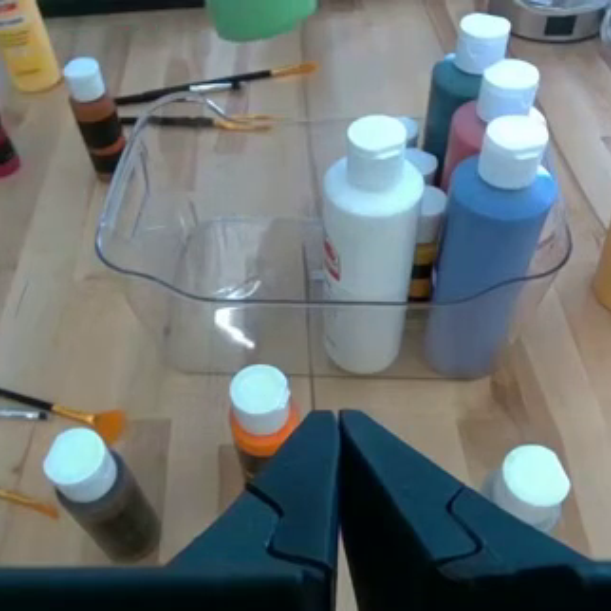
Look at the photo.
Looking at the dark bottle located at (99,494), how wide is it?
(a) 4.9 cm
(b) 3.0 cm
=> b
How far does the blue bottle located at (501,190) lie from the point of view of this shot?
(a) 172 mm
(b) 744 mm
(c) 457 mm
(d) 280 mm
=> d
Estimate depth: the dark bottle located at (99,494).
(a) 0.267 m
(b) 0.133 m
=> a
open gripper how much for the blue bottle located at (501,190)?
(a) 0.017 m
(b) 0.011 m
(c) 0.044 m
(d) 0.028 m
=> c
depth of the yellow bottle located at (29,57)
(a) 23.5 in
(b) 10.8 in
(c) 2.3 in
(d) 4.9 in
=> a
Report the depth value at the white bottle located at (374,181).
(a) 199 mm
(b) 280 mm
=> b
